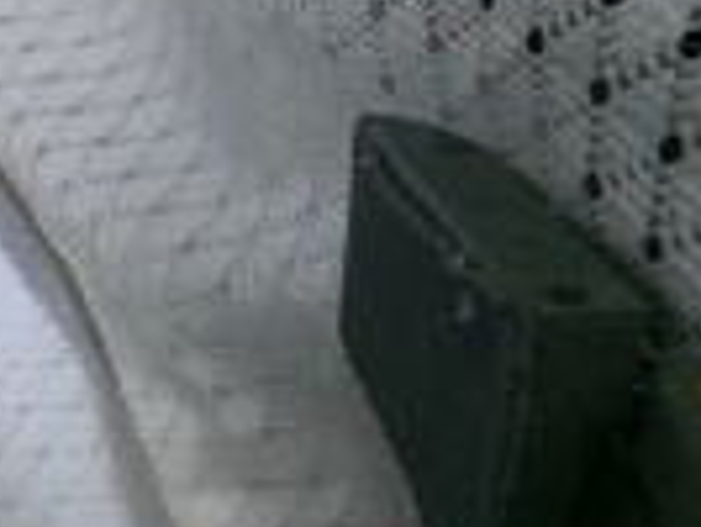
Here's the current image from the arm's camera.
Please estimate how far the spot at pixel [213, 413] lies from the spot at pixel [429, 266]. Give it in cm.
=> 7cm
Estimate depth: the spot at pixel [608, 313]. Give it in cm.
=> 8cm
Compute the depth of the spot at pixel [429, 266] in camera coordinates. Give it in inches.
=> 4in
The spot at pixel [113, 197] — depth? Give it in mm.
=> 158mm
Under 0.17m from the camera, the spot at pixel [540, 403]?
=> Yes
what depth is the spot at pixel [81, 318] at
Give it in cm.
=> 16cm
